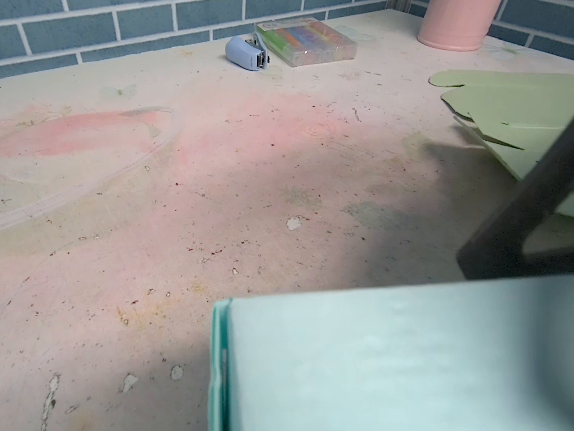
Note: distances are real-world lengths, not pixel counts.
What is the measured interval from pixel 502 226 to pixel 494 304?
3.7cm

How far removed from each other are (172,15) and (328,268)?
0.501 meters

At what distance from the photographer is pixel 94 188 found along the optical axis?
0.854 ft

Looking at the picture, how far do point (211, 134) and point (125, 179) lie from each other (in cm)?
10.1

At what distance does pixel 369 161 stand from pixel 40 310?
27.9cm

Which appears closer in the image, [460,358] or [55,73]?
[460,358]

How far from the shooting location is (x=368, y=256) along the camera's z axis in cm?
23.6

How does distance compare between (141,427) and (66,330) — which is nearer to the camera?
(141,427)

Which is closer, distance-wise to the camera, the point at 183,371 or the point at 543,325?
the point at 543,325

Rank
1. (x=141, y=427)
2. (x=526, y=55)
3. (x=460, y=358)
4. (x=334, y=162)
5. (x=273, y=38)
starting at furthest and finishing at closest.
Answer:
(x=526, y=55) > (x=273, y=38) > (x=334, y=162) > (x=141, y=427) > (x=460, y=358)

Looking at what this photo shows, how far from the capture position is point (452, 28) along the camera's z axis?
57.3cm

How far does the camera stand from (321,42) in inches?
20.60

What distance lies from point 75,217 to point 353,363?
24.3cm

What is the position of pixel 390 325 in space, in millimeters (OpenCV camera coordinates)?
(19, 20, 69)

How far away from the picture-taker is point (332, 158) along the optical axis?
326 millimetres

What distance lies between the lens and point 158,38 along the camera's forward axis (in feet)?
1.793

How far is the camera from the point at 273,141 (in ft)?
1.117

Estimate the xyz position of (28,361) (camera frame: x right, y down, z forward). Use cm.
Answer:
(-13.4, 7.0, 15.0)

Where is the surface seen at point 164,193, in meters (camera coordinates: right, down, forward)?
(-0.100, -0.015, 0.264)

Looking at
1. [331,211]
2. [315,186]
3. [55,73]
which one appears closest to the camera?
[331,211]

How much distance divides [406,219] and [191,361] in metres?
0.184

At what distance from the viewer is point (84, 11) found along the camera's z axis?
0.465 metres

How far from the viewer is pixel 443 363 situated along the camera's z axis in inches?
2.51
